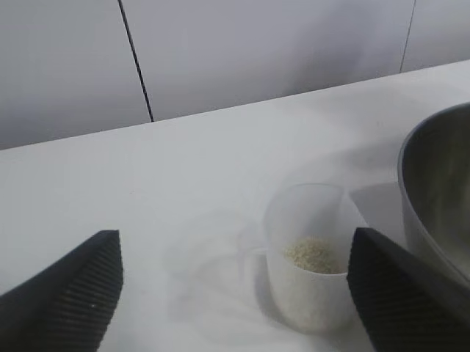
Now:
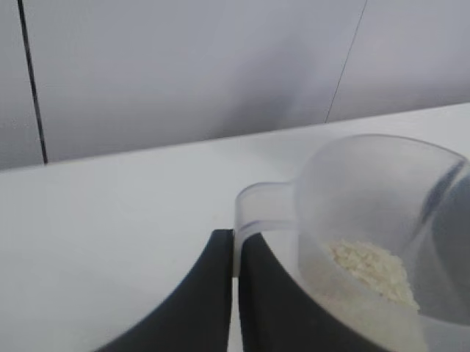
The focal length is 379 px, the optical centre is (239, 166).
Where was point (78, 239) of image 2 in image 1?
[163, 167]
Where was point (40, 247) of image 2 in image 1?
[139, 172]
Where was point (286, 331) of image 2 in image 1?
on the gripper
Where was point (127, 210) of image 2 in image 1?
[199, 147]
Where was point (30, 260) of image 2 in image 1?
[132, 180]
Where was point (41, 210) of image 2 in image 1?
[141, 148]
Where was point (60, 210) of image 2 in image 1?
[153, 148]
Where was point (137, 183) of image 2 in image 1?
[209, 128]
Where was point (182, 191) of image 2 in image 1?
[242, 132]
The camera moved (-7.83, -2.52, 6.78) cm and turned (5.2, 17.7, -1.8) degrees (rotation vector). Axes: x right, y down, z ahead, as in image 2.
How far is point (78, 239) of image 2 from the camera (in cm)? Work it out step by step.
Same point in image 1: (163, 167)
Lens distortion: small
Corrected for the turn = (163, 167) rotated by (-5.2, -17.7, 1.8) degrees = (27, 199)
Parallax in x = 27 − 78 = -51 px
Pixels from centre = 27 − 239 = -212 px
Depth = (focal length × move right − pixels from centre × move ahead) ÷ parallax = (379 × (-7.83) − (-212) × 6.78) ÷ (-51) = (-2967.57 − (-1437.36)) ÷ (-51) = -1530.21 ÷ (-51) = 30.0 cm
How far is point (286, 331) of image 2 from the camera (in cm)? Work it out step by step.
Same point in image 1: it moves with the camera, so can't triangulate
Estimated depth ≈ 6.6 cm
